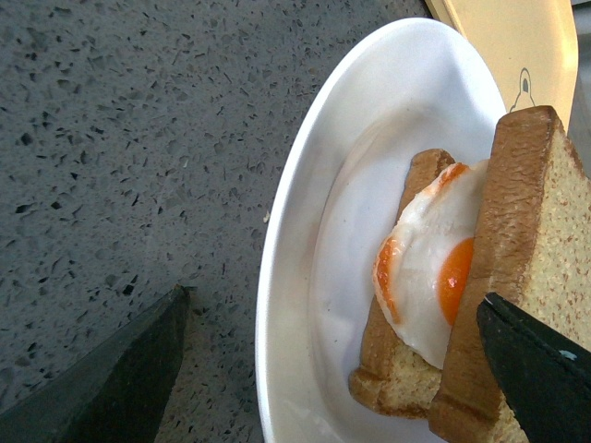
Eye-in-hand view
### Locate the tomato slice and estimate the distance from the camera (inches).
I don't see a tomato slice.

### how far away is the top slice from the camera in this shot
4.5 inches

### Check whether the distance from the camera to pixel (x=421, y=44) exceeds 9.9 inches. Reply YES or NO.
NO

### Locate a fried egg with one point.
(x=419, y=278)

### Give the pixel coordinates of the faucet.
I can't answer that: there isn't a faucet in the photo.

